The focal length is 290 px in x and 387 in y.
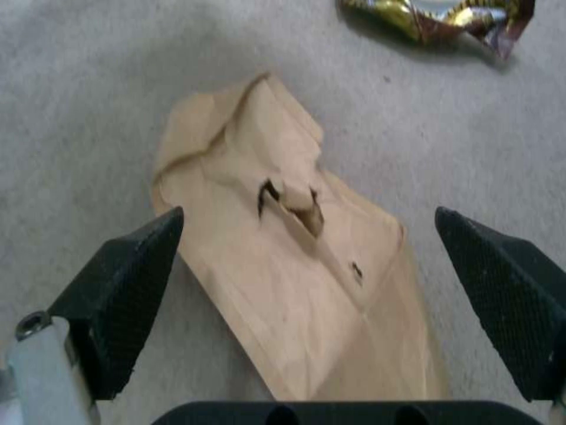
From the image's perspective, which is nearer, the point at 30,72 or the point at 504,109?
the point at 30,72

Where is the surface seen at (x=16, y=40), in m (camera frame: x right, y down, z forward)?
(-0.210, -0.100, 0.226)

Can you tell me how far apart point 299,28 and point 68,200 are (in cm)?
22.0

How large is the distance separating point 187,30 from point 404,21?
0.192 metres

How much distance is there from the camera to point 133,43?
0.241 metres

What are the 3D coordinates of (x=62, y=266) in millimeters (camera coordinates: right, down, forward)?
(-127, 24, 163)

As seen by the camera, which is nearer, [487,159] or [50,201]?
[50,201]

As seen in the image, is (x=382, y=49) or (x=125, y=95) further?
(x=382, y=49)

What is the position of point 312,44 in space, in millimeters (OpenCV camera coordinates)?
(27, -118, 273)

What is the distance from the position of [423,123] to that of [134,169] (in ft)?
0.765

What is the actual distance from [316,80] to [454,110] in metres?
0.128

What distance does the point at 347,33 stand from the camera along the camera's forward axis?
0.284 metres

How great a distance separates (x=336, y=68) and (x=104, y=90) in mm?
195

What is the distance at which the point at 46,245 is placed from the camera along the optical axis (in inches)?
6.59

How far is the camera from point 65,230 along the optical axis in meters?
0.172

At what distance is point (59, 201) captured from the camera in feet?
0.587

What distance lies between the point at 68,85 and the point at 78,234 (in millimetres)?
97

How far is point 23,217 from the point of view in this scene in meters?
0.172

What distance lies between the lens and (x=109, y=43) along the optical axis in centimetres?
23.8

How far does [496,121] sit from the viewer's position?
25.8 centimetres

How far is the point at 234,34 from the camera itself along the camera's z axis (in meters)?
0.263

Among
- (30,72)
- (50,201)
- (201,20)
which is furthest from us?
(201,20)

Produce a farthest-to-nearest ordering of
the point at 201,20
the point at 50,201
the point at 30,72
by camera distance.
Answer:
the point at 201,20 > the point at 30,72 > the point at 50,201
